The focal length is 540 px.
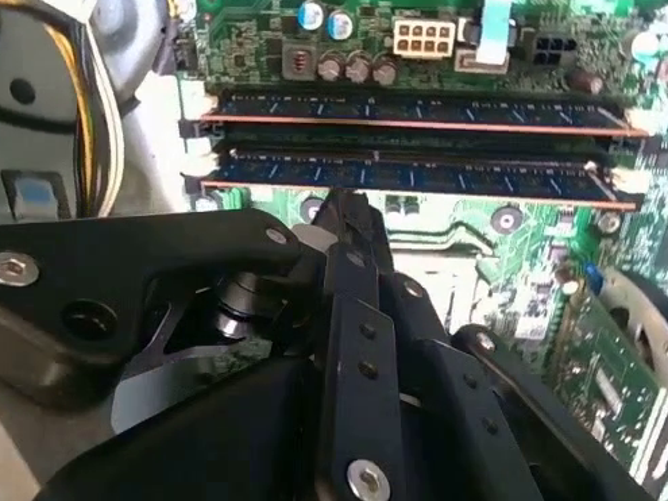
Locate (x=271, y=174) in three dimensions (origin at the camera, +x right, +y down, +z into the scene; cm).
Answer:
(-2.0, -2.5, 17.6)

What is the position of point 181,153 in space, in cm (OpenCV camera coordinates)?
(-6.1, -3.9, 21.2)

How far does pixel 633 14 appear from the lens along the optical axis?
16.9 cm

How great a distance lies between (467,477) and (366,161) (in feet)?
0.420

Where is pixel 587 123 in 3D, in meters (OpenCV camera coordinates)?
(0.078, -0.039, 0.162)

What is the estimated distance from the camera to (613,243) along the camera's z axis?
21.0 cm

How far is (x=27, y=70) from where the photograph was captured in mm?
200

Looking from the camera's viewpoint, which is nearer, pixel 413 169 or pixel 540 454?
pixel 540 454

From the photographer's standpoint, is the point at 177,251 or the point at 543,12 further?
the point at 543,12

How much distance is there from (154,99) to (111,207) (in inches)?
1.74

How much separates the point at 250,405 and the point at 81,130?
0.543ft

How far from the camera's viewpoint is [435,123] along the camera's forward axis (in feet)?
0.527

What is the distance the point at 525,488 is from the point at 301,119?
0.398ft

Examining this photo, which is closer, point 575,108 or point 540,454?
point 540,454

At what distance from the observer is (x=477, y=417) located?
8.2 centimetres

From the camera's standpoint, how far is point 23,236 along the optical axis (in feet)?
0.245

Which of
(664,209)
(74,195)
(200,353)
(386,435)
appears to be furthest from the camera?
(74,195)

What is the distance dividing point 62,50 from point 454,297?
0.572 feet

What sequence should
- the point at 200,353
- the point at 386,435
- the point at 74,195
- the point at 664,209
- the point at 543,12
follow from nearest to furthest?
the point at 386,435 → the point at 200,353 → the point at 543,12 → the point at 664,209 → the point at 74,195

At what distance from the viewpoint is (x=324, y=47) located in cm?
17.7

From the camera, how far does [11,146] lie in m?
0.215

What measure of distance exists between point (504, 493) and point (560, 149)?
0.493ft

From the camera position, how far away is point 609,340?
185 mm
